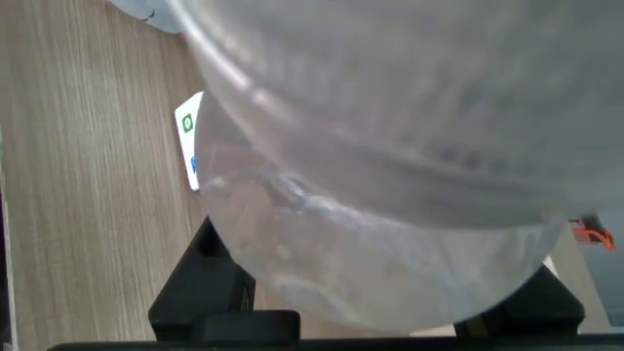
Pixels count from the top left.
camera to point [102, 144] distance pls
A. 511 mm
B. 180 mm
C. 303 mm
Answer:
C. 303 mm
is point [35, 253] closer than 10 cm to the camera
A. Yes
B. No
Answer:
B. No
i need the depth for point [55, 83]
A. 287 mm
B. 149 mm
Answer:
A. 287 mm
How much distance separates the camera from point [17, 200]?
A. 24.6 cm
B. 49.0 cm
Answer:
A. 24.6 cm
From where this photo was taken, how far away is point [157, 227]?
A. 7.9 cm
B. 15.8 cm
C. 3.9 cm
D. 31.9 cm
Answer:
D. 31.9 cm
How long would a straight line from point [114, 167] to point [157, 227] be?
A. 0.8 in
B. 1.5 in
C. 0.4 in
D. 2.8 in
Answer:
D. 2.8 in
